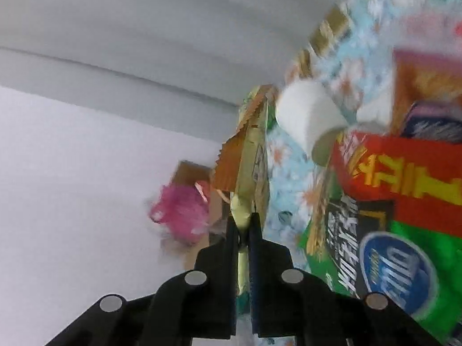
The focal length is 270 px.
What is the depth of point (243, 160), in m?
0.118
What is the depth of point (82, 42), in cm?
95.4
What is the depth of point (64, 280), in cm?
104.9
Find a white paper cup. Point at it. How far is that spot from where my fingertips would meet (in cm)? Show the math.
Where the fingertips would meet: at (243, 232), depth ≈ 12.9 cm
White paper cup: at (306, 112), depth ≈ 27.6 cm
Forward = object depth − fingertip depth = 27.6 − 12.9 = 14.7 cm
Right of the fingertips ≈ 6.6 cm
Down from the fingertips ≈ -8.4 cm
Straight-line distance = √(forward² + right² + down²) = √(14.7² + 6.6² + (-8.4)²) = 18.2 cm
